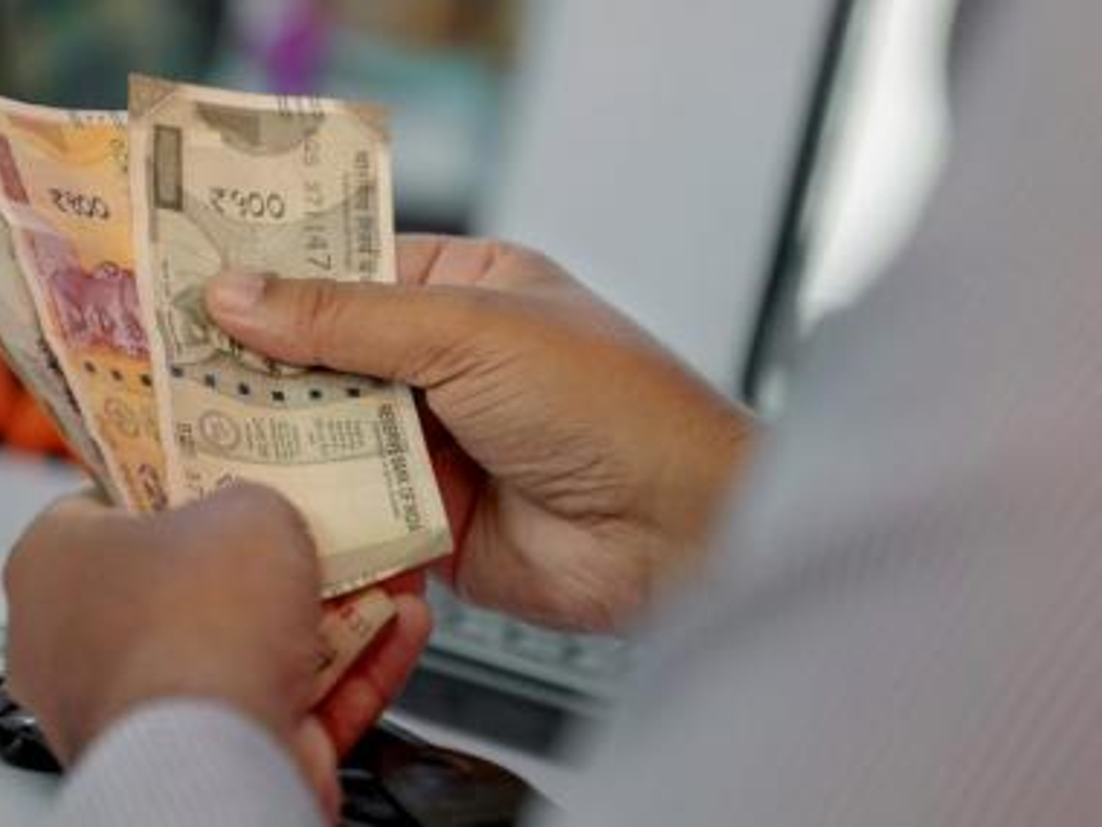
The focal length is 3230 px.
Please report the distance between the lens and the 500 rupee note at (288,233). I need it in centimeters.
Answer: Its depth is about 81.8 cm.
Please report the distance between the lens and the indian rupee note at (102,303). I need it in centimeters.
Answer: Its depth is about 80.2 cm.
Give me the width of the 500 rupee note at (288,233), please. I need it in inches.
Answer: I'd put it at 2.5 in.
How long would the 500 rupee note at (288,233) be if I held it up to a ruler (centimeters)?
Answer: Best guess, 13.1 cm.
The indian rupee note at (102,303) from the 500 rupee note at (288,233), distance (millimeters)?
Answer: ~51 mm
